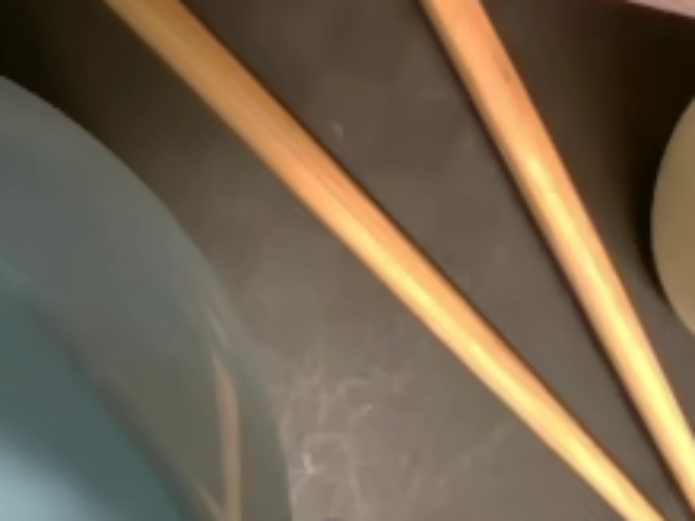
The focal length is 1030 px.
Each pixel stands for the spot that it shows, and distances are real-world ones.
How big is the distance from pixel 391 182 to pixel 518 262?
0.085ft

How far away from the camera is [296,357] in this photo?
0.159m

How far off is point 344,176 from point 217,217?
0.065ft

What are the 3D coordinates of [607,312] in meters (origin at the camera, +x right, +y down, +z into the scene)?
(0.042, 0.008, 0.171)

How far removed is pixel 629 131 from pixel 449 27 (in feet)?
0.122

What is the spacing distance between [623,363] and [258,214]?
0.221 feet

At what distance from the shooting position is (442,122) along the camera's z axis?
15.8 centimetres

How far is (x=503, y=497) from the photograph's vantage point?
17.7 centimetres

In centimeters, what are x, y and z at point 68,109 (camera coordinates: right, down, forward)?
(-3.9, -2.1, 13.9)

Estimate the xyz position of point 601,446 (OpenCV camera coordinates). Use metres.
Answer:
(0.043, 0.031, 0.181)

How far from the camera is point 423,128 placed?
15.7cm

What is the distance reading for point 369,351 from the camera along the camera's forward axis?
0.163 metres

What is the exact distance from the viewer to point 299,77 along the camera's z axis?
149 millimetres

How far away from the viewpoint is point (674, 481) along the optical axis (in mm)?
188

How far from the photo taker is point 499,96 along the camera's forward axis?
15.6 cm

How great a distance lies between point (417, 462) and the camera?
0.170 meters
